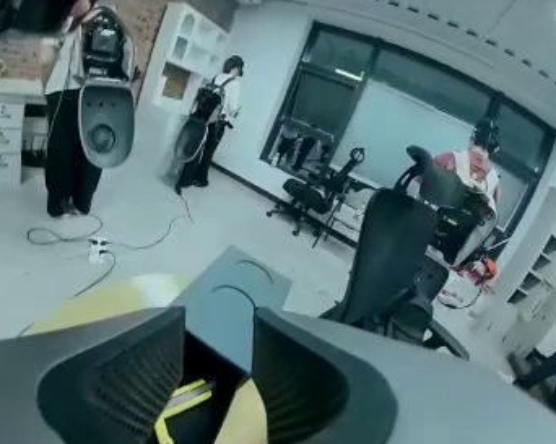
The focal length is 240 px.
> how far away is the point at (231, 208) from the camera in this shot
2.61 metres
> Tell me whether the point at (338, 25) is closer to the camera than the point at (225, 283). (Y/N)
N
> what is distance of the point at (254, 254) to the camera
2.06 metres
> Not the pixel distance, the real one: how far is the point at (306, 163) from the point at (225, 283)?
3.19 metres
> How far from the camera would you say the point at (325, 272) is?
2.35 metres
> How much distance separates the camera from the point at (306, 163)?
3.43 metres
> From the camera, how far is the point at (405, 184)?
0.87 metres
